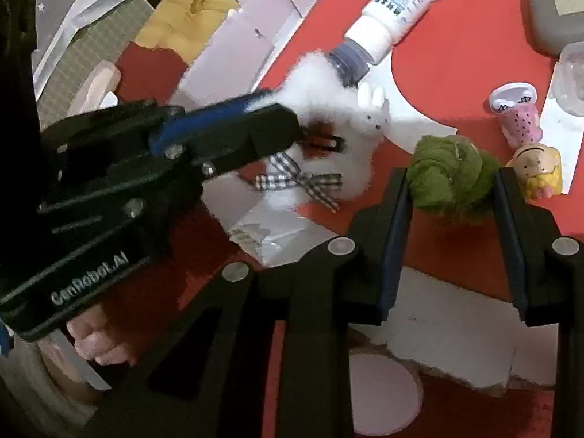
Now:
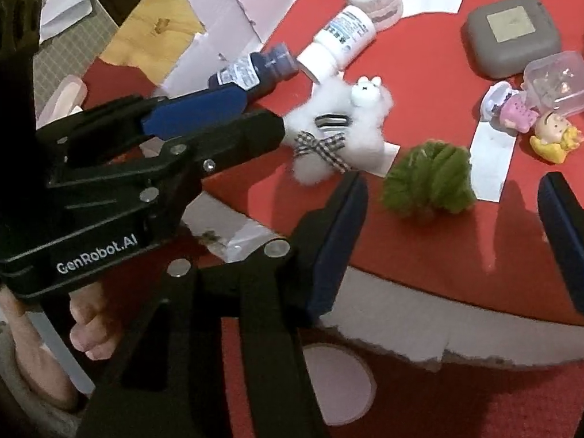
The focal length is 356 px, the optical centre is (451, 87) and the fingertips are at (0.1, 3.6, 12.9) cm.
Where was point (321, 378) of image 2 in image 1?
[366, 387]
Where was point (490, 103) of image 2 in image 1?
[557, 82]
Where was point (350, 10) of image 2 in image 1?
out of view
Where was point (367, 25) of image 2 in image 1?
out of view
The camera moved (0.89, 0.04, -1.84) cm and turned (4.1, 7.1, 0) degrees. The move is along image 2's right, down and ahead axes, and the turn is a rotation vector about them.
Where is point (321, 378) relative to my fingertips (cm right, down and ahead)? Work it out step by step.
In image 1: (366, 387)
Lens distortion: noticeable, but triangulation still works here
With the camera's turn undone = (366, 387) rotated by (-4.1, -7.1, 0) degrees = (310, 447)
Parallax in y = 447 - 378 = 69 px
Pixels from centre = 447 - 87 = 360 px
Depth = (focal length * move down - pixels from centre * move ahead) / parallax = (356 * 0.04 - 360 * (-1.84)) / 69 = (14.24 - (-662.4)) / 69 = 676.64 / 69 = 9.8 cm
Right of the camera: about -5.1 cm
Down from the camera: about 11.5 cm
From the fingertips = (right, down, depth) - fingertips = (-5.1, 11.5, 9.8) - (0.1, 3.6, 12.9) = (-5.2, 7.9, -3.1) cm
Is that point where the fingertips would close? no
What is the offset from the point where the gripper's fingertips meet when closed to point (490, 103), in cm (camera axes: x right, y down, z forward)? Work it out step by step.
In image 1: (557, 82)
Lens distortion: too large to triangulate
Depth by eye: about 16.7 cm
Right of the camera = (x - centre x) * depth / focal length = (490 - 451) * 16.7 / 356 = 1.8 cm
Down from the camera = (y - centre y) * depth / focal length = (103 - 87) * 16.7 / 356 = 0.8 cm
From the fingertips = (right, down, depth) - fingertips = (1.8, 0.8, 16.7) - (0.1, 3.6, 12.9) = (1.7, -2.8, 3.8) cm
Is that point where the fingertips would close? no
